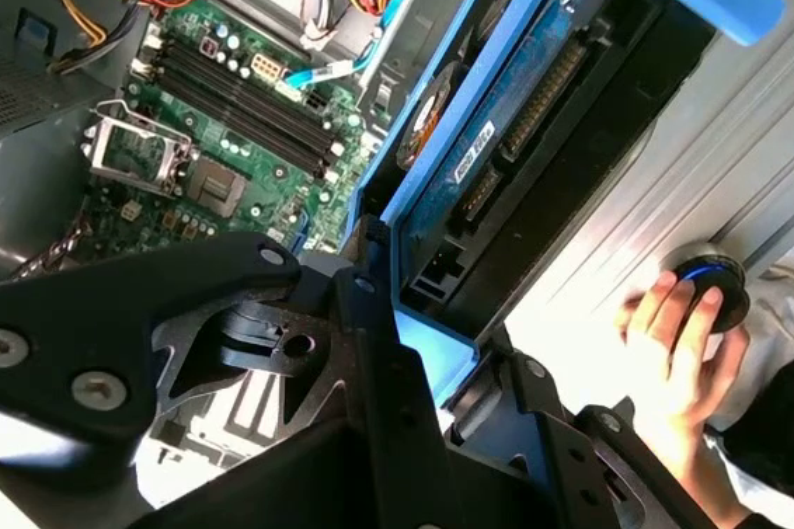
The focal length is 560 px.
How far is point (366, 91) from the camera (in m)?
0.395
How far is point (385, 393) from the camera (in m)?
0.085
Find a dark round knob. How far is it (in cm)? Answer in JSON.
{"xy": [702, 264], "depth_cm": 44.5}
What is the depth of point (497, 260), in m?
0.127
